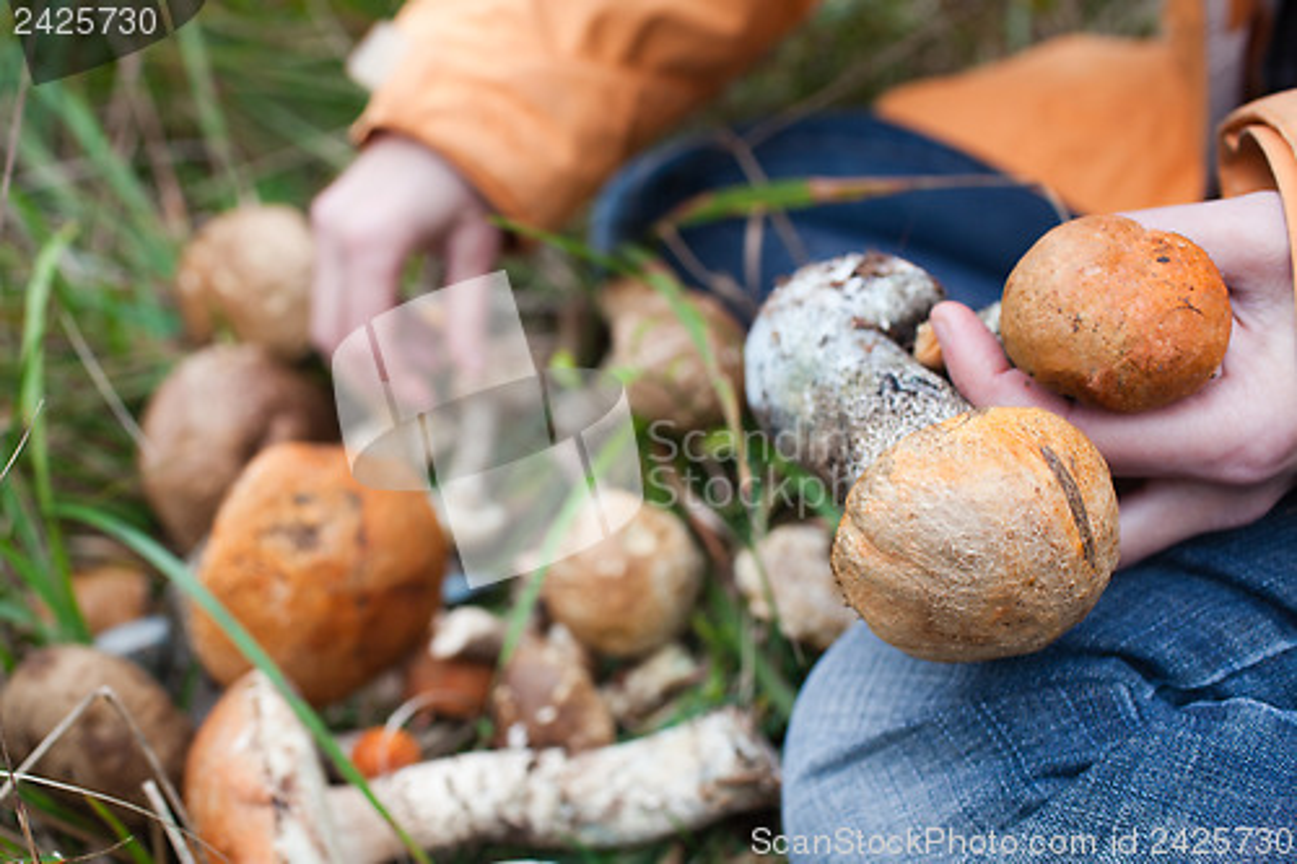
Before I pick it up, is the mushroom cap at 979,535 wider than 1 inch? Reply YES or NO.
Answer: YES
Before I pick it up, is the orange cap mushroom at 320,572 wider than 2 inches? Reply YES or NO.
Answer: YES
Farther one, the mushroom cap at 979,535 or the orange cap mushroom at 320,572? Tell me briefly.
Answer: Probably the orange cap mushroom.
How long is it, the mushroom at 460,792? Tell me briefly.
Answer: It measures roughly 6.7 inches.
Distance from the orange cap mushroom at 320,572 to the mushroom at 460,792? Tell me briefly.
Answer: It comes to 3.0 inches.
